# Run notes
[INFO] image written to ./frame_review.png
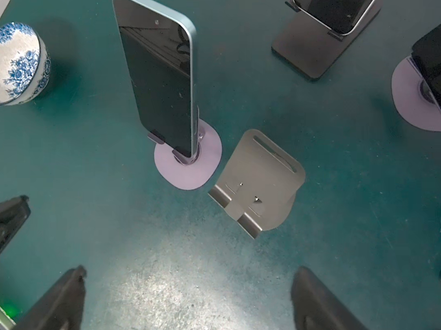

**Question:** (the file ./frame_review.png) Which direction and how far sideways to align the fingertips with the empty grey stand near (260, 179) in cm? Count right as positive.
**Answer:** +6.5

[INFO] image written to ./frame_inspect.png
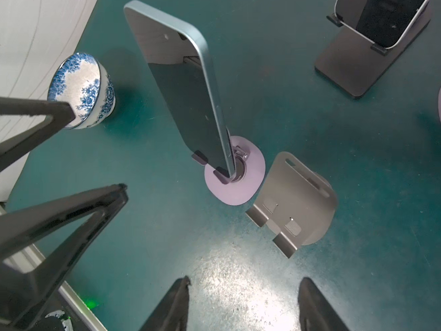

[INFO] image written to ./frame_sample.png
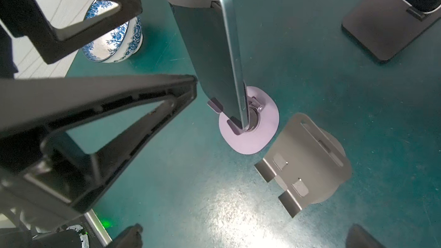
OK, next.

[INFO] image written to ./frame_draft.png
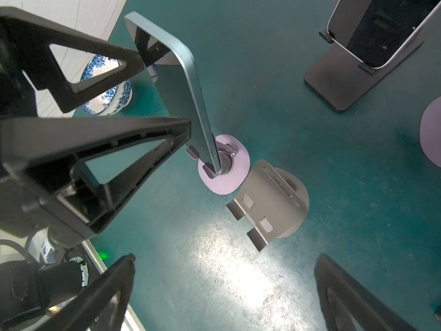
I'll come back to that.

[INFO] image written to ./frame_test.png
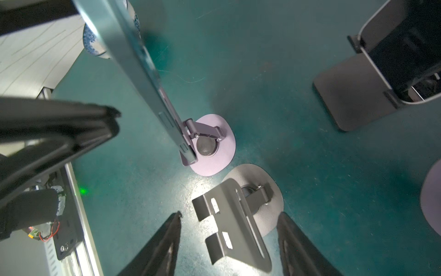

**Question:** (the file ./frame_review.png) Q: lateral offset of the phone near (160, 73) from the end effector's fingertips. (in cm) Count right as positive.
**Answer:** -1.8

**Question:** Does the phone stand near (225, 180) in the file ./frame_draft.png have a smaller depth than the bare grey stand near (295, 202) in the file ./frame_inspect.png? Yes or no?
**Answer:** no

